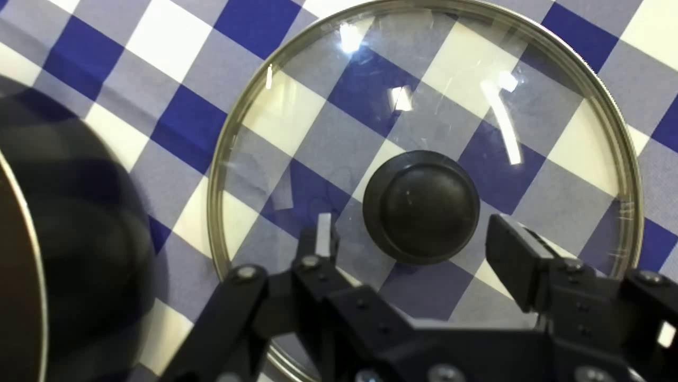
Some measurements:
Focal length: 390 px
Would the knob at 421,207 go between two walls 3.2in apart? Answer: yep
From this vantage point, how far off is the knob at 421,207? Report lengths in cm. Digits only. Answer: 18.2
